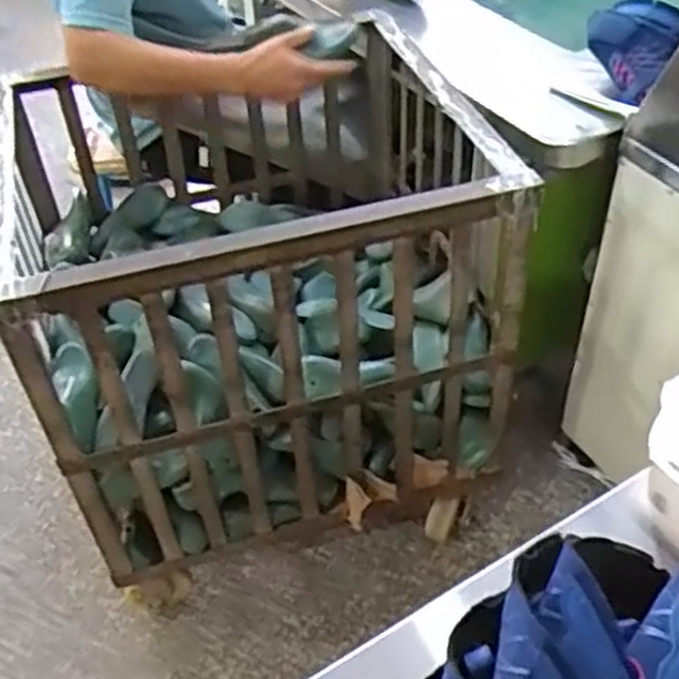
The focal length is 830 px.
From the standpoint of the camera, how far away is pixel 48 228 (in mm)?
1421

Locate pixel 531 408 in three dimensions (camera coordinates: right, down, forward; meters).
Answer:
(0.415, 0.150, 1.808)

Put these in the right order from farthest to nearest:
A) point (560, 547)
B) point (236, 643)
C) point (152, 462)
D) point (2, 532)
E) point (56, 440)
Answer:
point (2, 532), point (236, 643), point (152, 462), point (56, 440), point (560, 547)

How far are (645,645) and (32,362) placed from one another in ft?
2.39

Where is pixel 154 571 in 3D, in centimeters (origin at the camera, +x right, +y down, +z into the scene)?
(-29.5, 37.0, 131.3)

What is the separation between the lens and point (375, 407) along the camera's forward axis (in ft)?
4.12

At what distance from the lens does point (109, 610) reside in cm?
146.2

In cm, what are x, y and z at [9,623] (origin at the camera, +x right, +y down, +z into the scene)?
(-58.5, 50.3, 144.7)

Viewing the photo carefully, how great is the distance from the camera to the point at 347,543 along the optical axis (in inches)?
61.87

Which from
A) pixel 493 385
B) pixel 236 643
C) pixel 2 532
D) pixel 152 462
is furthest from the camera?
pixel 2 532

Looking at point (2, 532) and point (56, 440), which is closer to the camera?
point (56, 440)

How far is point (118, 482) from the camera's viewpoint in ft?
3.80

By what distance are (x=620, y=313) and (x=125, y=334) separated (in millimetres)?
806

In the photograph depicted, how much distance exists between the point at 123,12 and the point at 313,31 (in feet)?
0.91

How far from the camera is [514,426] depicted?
1802mm

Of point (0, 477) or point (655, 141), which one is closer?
point (655, 141)

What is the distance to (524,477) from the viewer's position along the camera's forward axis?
175.8 centimetres

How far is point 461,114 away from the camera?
1176 millimetres

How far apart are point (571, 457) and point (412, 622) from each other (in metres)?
1.15

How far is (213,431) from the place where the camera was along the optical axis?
3.844ft

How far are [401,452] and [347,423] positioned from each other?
107 mm

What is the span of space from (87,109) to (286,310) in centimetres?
79.6

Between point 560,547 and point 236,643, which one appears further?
point 236,643
